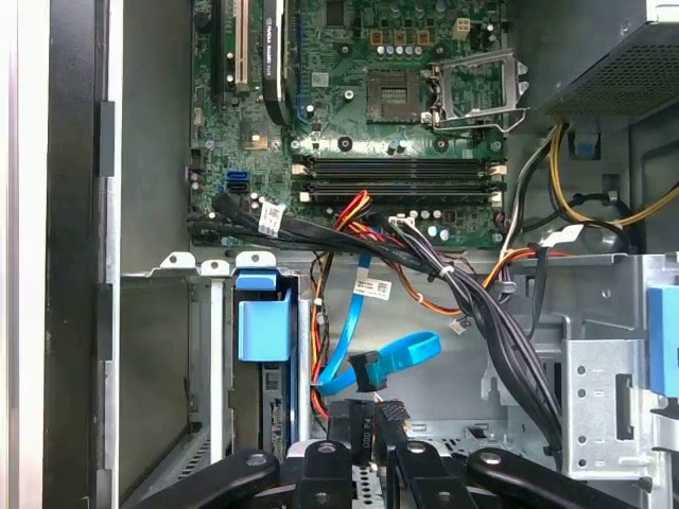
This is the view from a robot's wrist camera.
Q1. Distance from the surface at column 668, row 145 to the surface at column 613, row 330 in centimeters?
A1. About 19.2 cm.

Q2. Depth reading at the surface at column 384, row 102 in centimeters?
A2. 32.9 cm.

Q3. Please report the distance between the lens and the surface at column 268, row 444. I need it in centimeters.
A3. That's 18.7 cm.

Q4. depth check: the surface at column 613, row 330 vs the surface at column 79, row 110, which is farther
A4. The more distant is the surface at column 613, row 330.

Q5. So is the surface at column 668, row 145 further from the camera than 17 cm, would you say? (Y/N)
A5. Y.

